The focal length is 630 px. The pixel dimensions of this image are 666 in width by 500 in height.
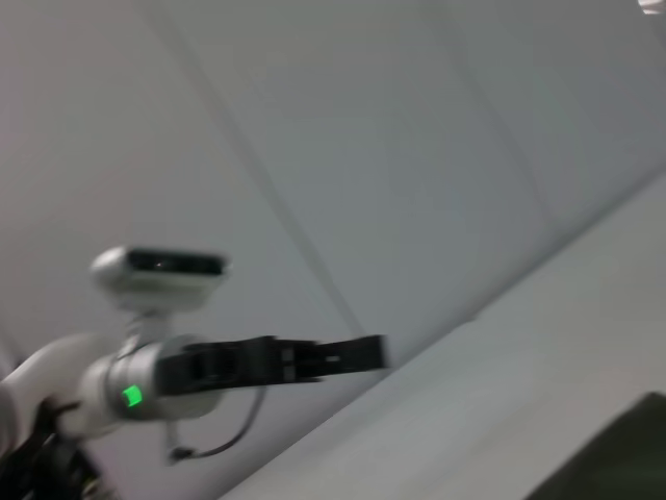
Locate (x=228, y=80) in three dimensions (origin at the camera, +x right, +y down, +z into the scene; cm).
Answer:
(-15.1, -23.6, 86.8)

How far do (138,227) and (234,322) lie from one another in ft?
0.590

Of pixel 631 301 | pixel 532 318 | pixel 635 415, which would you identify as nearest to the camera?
pixel 635 415

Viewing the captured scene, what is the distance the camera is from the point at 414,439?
2.286 ft

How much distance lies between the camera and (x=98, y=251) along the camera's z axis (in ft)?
2.662

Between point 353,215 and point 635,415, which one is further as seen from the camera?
point 353,215

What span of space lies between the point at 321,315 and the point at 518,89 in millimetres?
483

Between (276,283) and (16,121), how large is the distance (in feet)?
1.264

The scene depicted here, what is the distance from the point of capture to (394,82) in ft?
3.117

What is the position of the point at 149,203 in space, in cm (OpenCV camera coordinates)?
(-24.9, -6.4, 83.2)

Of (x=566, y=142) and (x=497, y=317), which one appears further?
(x=566, y=142)

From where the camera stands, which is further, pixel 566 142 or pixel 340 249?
pixel 566 142

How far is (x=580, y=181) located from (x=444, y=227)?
10.27 inches

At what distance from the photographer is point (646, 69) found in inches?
42.74

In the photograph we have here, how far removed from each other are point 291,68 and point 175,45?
0.527ft

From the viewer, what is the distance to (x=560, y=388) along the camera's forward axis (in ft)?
2.067

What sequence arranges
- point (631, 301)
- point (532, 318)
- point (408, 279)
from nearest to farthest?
1. point (631, 301)
2. point (532, 318)
3. point (408, 279)

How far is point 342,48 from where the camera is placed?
3.030 feet

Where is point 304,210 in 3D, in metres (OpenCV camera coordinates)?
(-0.049, -0.060, 0.905)

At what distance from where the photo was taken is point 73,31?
803 millimetres

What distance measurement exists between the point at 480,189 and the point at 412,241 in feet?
0.468

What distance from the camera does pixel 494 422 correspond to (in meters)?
0.640

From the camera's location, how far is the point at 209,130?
2.818 ft
